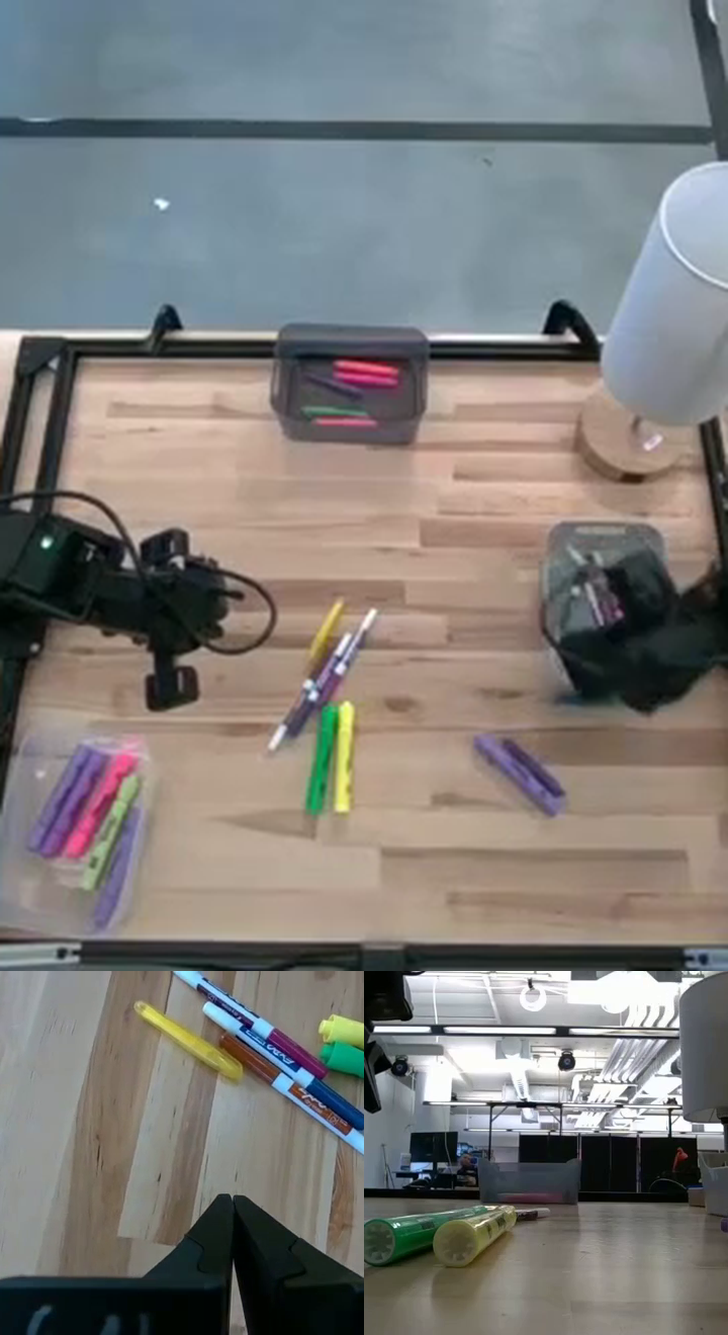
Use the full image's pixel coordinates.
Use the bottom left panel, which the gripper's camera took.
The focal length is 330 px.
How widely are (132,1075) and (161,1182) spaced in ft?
0.249

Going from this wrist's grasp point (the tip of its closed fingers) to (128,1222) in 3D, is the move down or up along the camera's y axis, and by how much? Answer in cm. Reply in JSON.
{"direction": "down", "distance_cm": 2.3}

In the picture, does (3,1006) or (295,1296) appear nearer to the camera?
(295,1296)

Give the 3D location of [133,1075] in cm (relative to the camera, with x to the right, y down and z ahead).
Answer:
(-3.2, -5.3, 22.6)

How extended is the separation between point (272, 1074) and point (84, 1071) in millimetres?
127

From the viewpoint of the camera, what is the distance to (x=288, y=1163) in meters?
0.212

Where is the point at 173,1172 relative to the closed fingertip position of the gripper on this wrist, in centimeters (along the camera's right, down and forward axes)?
(-2.4, -0.8, 10.5)

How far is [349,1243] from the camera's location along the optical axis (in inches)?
7.95

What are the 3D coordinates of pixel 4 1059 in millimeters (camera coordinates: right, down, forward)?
(-119, -63, 230)

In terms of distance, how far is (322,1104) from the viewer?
8.32 inches

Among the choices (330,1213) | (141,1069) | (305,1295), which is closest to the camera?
(305,1295)

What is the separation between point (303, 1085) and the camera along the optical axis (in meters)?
0.213

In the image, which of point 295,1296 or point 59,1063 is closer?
point 295,1296

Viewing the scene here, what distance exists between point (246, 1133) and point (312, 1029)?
0.302 feet

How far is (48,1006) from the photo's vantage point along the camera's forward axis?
0.776ft

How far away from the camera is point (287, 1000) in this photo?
9.19 inches

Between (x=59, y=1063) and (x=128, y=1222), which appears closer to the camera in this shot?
(x=128, y=1222)

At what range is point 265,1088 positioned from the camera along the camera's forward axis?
22.2cm

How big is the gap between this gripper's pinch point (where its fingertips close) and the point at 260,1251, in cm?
3.9

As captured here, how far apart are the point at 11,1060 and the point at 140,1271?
165mm

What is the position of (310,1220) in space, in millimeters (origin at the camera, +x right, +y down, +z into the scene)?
(83, 43, 205)

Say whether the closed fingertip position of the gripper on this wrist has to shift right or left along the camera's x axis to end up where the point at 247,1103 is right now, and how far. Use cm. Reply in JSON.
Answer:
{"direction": "right", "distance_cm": 2.7}

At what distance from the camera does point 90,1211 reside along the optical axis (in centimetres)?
21.0

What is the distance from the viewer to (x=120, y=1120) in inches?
8.68

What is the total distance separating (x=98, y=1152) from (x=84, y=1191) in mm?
27

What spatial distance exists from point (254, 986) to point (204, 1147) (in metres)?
0.125

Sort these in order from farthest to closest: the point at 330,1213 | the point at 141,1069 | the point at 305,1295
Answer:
1. the point at 141,1069
2. the point at 330,1213
3. the point at 305,1295
